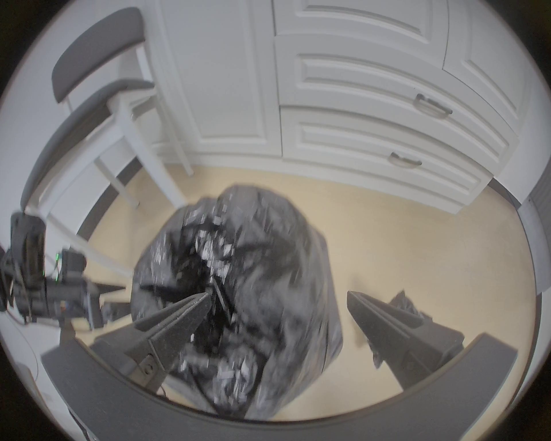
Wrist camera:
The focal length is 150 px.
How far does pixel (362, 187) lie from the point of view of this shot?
About 50.7 cm
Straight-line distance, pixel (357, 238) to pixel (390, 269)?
About 12.9 cm
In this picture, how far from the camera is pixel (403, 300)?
About 17.0 cm
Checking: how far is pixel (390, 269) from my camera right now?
About 33.7 cm
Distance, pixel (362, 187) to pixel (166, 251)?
About 60.3 cm
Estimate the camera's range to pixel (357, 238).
About 40.0 cm
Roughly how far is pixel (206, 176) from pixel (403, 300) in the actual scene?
About 75.5 cm
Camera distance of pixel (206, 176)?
About 62.2 cm
